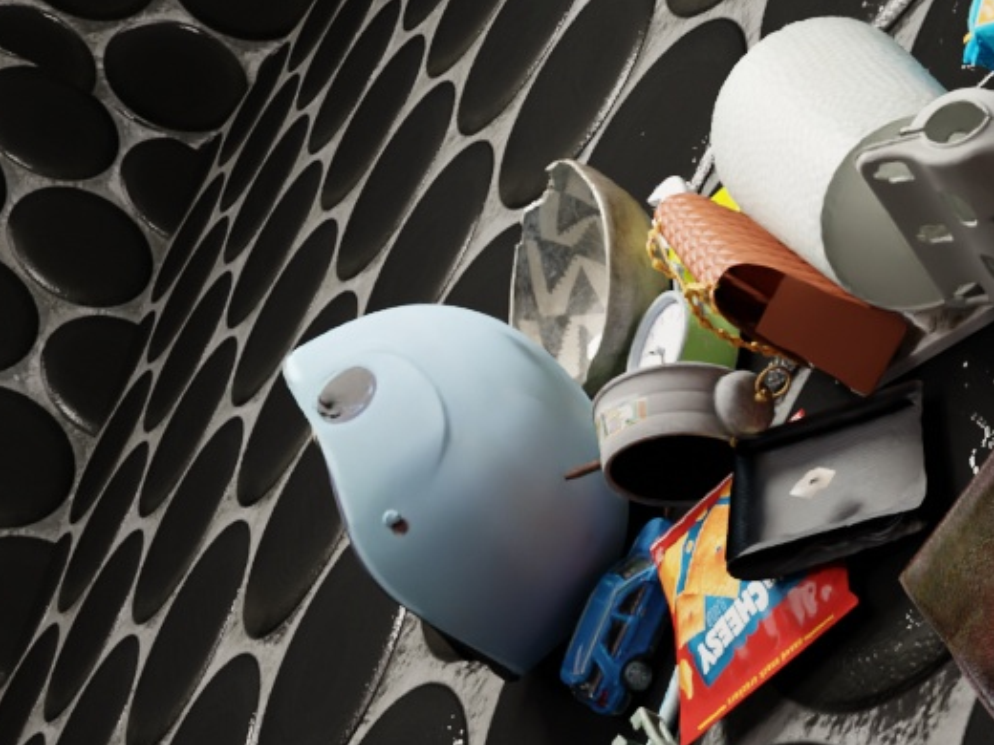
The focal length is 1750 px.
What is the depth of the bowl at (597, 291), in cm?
123.4
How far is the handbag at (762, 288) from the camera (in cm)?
98.9
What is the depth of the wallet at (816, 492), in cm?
89.7
